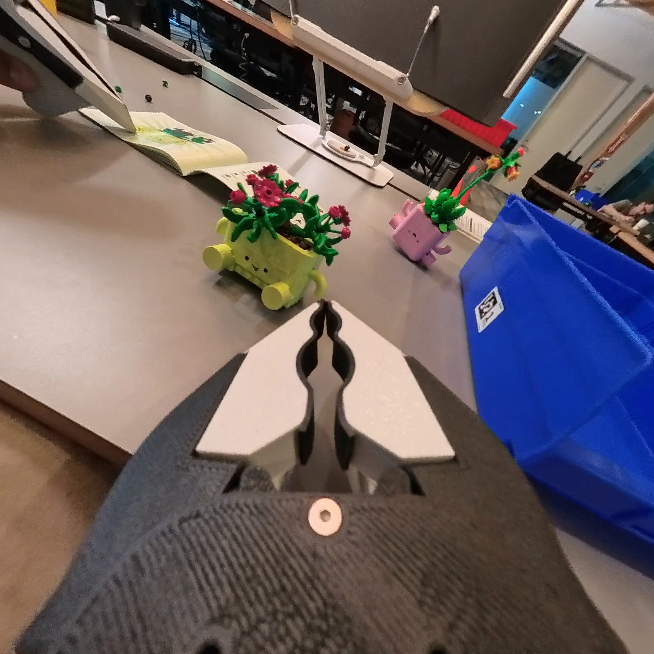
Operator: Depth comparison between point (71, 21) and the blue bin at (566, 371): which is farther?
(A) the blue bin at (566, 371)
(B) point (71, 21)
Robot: B
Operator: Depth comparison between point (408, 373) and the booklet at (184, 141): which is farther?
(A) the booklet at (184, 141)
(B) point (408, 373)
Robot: A
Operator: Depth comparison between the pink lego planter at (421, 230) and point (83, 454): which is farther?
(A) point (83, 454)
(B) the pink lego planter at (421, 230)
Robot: B
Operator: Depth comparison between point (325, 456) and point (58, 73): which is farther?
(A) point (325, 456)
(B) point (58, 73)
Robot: B
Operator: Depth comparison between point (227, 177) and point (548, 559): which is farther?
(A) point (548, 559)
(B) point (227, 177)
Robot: B
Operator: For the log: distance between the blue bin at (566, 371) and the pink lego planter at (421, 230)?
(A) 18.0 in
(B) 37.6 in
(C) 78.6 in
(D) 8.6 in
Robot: D
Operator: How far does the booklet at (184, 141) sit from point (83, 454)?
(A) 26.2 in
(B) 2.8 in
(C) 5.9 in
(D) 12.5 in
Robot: D
